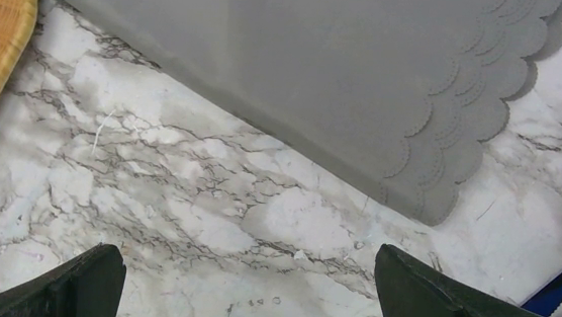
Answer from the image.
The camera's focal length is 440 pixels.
Operator: By how much should the gripper move forward to bring its tips level with the grey placemat near <359, 49>? Round it.
Robot: 22cm.
Operator: From the jaws, how far left or right is the grey placemat near <359, 49>? Round it.
Robot: Best guess: 8cm to the right.
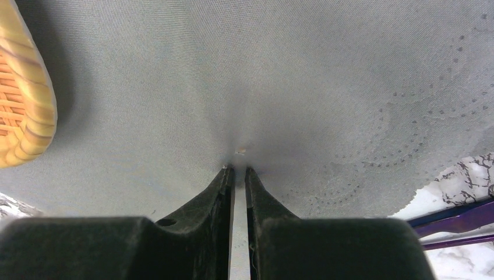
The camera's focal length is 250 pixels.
Operator: From the jaws, how far left or right is the woven tray near <28, 108>? Round it.
Robot: Best guess: 10cm to the left.
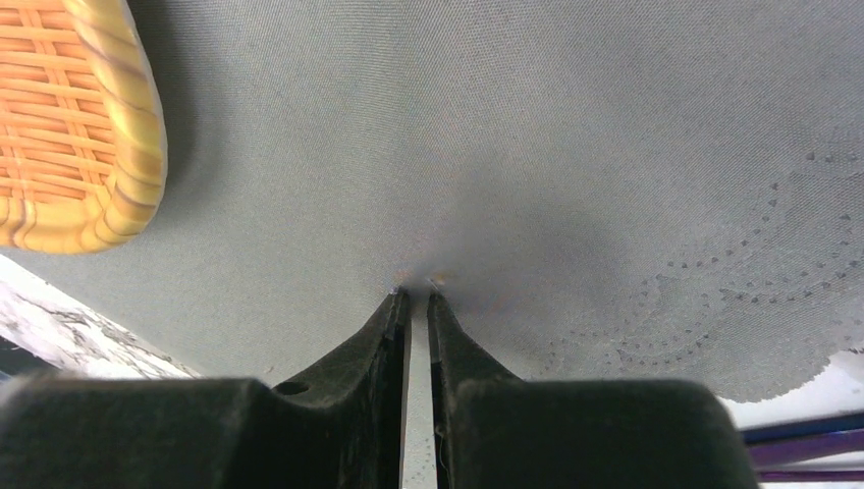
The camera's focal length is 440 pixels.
Operator: From the jaws, how far left or right is the woven tray near <82, 129>? Round it.
Robot: Best guess: 10cm to the left.
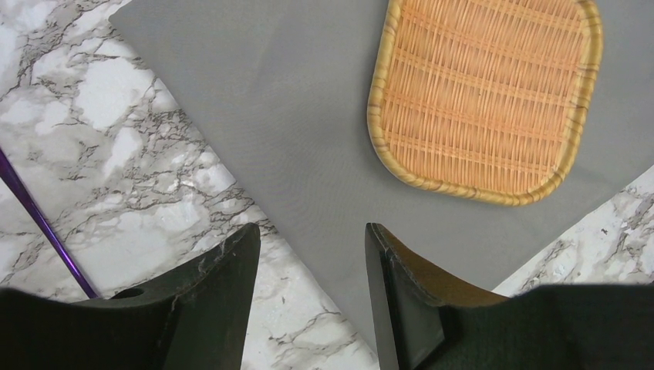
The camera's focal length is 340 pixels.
Operator: From the jaws, how far left or right is the purple fork near <73, 269>? Round it.
Robot: Best guess: 19cm to the left.
